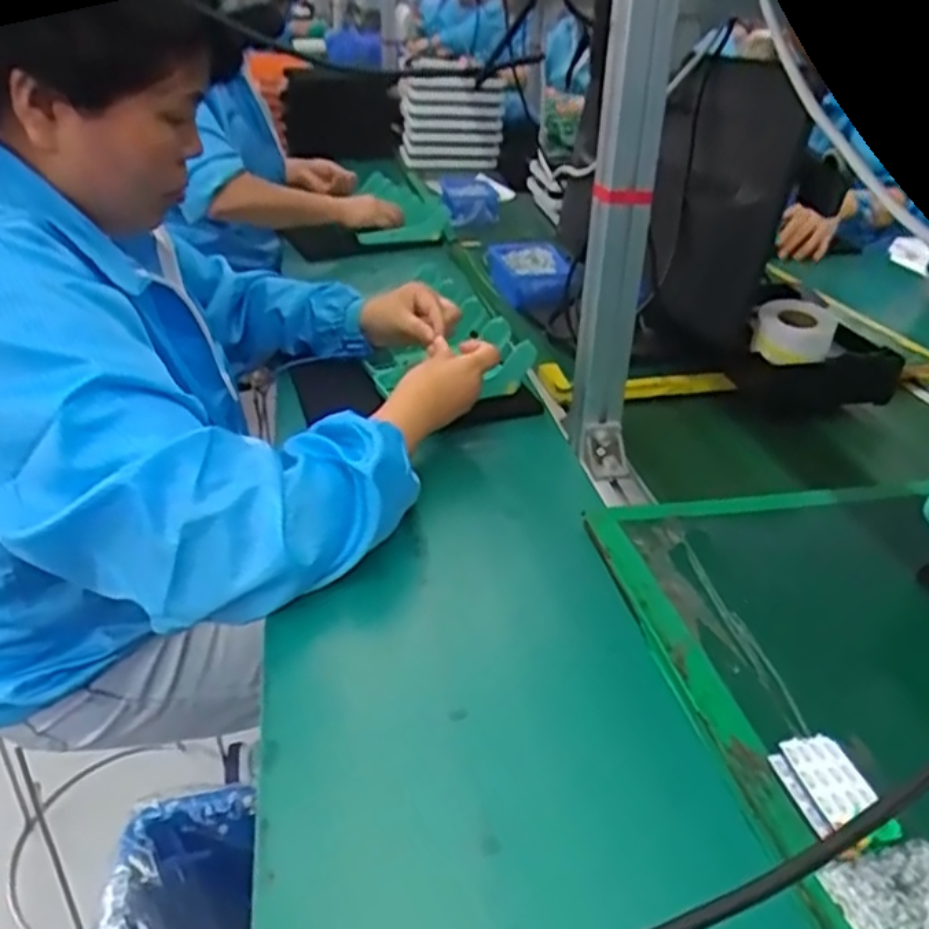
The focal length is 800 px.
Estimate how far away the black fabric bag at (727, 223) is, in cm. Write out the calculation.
Edge pixels: (756, 60), (676, 338)
Physical span ≈ 31.4 cm
Span in the image = √((756 - 676)² + (338 - 60)²) = 289 px
Distance from the camera = focal length × physical span / span in the image = 800 × 31.4 / 289 = 86.9 cm
